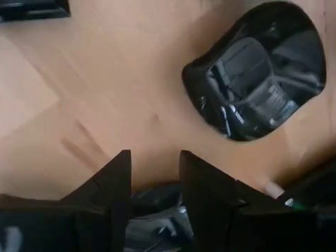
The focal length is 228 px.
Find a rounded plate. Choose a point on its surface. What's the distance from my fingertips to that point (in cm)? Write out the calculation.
Where the fingertips would meet: at (159, 164), depth ≈ 10.9 cm
Rounded plate: at (256, 70), depth ≈ 13.3 cm
Forward = object depth - fingertip depth = 13.3 - 10.9 = 2.4 cm
Right of the fingertips ≈ 6.0 cm
Down from the fingertips ≈ -5.1 cm
Distance = sqrt(forward^2 + right^2 + down^2) = sqrt(2.4^2 + 6.0^2 + (-5.1)^2) = 8.2 cm
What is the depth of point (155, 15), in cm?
13.5
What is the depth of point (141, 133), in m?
0.168
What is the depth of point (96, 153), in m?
0.165
